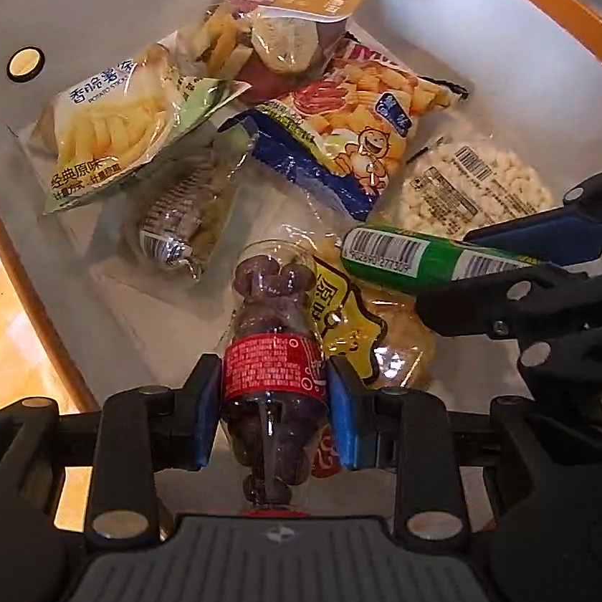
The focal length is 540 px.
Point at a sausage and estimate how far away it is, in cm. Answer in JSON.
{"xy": [420, 254], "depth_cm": 16.2}
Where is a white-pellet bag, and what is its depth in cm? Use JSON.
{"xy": [470, 186], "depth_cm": 22.1}
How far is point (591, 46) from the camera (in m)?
0.174
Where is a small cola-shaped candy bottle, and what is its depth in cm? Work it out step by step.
Location: (273, 344)
Edges: (223, 377), (323, 371)
Apparent size = √((323 − 223)² + (377 − 371)²) = 100 px
True size ≈ 2.5 cm
Distance = focal length × true size ÷ apparent size = 540 × 2.5 ÷ 100 = 13.5 cm
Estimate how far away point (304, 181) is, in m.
0.225
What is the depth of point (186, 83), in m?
0.206
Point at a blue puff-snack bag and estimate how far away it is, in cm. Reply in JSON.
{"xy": [348, 129], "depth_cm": 22.0}
